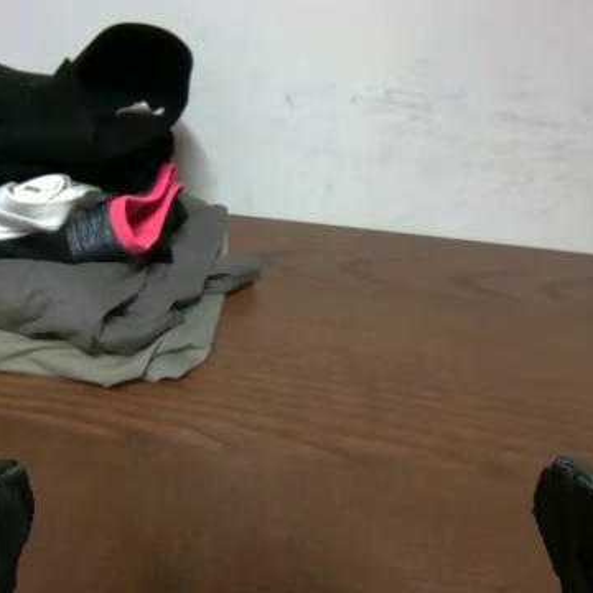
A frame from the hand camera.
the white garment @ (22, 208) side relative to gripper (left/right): left
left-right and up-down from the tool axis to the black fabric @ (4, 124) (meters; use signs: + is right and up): (-0.213, 0.013)
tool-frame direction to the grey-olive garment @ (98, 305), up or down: down
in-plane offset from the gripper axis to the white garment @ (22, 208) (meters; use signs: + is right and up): (-0.188, -0.037)
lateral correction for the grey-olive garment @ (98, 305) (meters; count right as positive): -0.120
